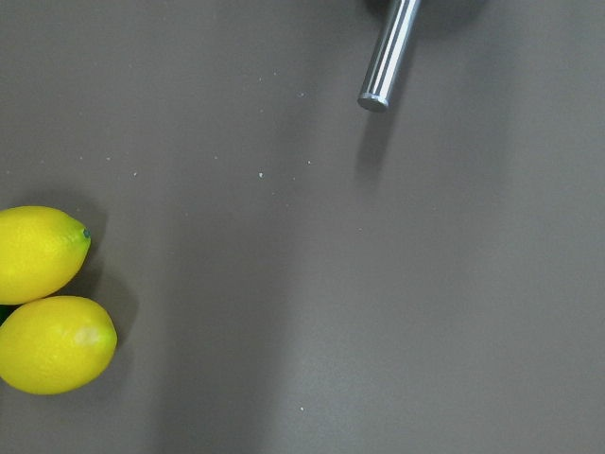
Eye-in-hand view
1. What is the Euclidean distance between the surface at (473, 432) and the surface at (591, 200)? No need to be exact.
18 cm
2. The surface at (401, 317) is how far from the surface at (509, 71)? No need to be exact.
19 cm
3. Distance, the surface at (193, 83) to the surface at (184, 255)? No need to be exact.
13 cm
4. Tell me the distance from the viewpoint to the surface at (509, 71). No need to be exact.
31 cm
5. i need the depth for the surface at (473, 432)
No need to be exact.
31 cm
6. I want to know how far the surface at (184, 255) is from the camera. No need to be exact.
33 cm
